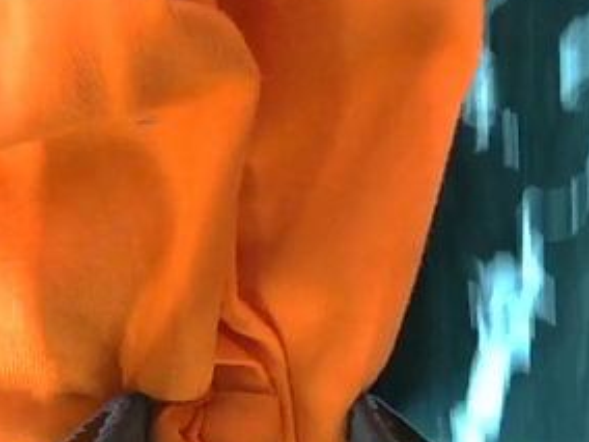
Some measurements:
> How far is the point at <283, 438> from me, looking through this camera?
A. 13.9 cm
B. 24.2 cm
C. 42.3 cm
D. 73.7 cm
A
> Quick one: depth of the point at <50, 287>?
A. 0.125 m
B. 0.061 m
A
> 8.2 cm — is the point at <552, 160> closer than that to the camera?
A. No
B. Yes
A
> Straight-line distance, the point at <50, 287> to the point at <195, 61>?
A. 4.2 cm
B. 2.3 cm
A
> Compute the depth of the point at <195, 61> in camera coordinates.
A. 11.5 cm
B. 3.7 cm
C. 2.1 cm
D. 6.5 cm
A
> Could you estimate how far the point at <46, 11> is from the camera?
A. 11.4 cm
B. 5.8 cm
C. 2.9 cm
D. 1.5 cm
A
